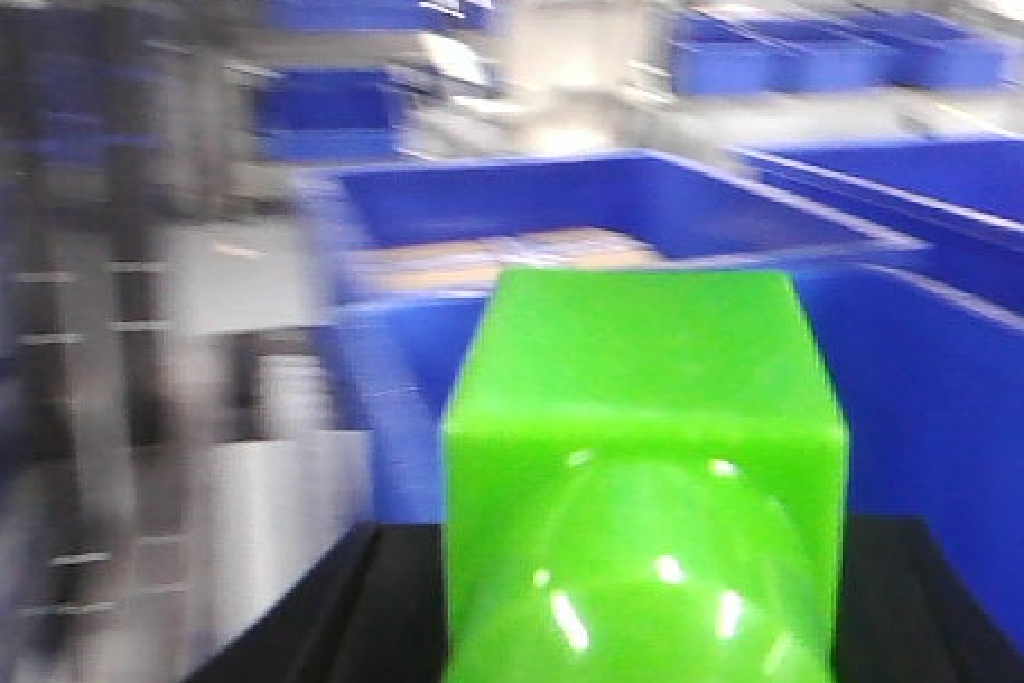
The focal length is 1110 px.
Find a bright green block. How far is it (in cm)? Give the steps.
Location: (644, 397)
Edges: (446, 564), (840, 568)
Size in pixels = √((840 − 446)² + (568 − 564)²) = 394 px
Physical size ≈ 3.3 cm
Depth = focal length × physical size ÷ size in pixels = 1110 × 3.3 ÷ 394 = 9.3 cm
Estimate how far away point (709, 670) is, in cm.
8.0
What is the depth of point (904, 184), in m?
1.144
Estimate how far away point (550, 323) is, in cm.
10.7
